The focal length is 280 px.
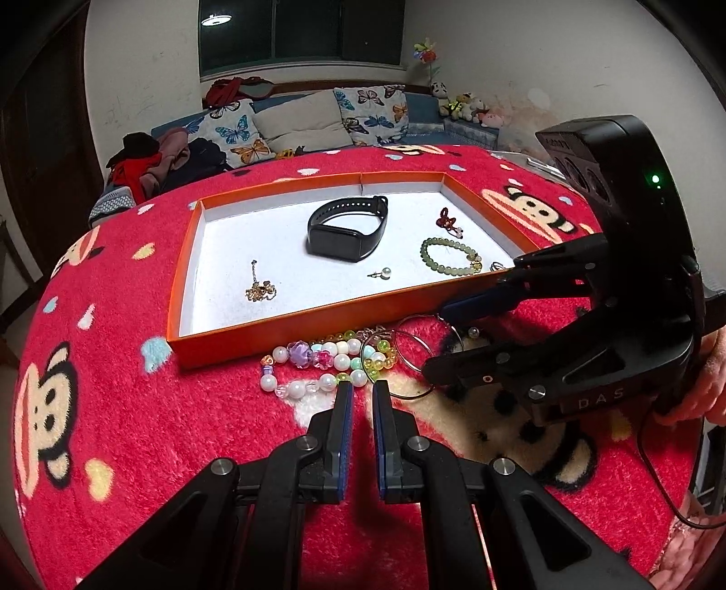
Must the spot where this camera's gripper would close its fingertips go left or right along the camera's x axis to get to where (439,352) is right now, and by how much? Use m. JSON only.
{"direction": "right", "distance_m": 0.049}

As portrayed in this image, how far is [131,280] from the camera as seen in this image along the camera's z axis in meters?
0.20

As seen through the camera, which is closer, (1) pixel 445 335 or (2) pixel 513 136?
(1) pixel 445 335

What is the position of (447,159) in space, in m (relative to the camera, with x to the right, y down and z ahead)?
(0.159, -0.298, 0.455)

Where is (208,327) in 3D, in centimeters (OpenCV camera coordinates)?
(-10.8, 0.8, 17.2)

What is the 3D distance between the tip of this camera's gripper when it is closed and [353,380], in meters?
0.02

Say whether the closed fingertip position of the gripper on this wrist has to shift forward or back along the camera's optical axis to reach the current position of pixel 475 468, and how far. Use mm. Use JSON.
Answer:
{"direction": "back", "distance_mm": 60}

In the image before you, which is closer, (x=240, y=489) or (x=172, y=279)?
(x=240, y=489)

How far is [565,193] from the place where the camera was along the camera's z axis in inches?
17.09

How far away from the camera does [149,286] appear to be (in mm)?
199

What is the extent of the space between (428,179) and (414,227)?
103 mm

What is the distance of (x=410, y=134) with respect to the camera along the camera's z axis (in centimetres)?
184.2

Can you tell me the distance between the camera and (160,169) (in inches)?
36.33

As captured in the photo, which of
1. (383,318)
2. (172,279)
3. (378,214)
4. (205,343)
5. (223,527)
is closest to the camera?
(223,527)

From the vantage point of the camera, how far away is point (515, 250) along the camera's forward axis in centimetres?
24.3

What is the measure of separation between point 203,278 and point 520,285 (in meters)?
0.23

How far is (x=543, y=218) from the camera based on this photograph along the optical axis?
13.29 inches

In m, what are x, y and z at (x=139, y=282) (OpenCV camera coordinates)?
(-0.215, -0.032, 0.201)

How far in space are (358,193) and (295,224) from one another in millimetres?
91

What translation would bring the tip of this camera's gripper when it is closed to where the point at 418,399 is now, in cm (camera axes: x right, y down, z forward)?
(3.1, 1.2, 2.0)

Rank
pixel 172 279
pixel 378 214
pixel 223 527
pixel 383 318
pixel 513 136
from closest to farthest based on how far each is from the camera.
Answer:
pixel 223 527 → pixel 383 318 → pixel 172 279 → pixel 378 214 → pixel 513 136

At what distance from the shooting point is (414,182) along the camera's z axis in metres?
0.31

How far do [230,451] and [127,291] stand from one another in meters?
0.19

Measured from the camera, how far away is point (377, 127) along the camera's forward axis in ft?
5.25

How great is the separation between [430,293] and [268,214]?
0.639ft

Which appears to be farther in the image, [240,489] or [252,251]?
[252,251]

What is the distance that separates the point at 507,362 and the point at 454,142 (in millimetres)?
2240
